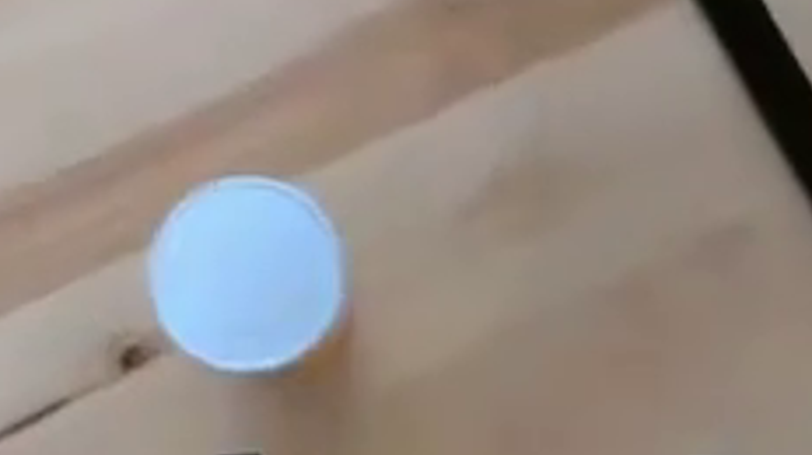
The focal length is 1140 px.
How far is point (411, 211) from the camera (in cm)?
22.0
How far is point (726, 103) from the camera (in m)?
0.221
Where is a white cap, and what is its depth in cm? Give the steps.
Location: (246, 257)
Edges: (148, 274), (344, 274)
Size in the image = 344 - 148 = 196 px
Physical size: about 2.6 cm
Distance from the camera = focal length * physical size / size in the image = 1140 * 2.6 / 196 = 15.1 cm
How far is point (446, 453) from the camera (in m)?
0.216
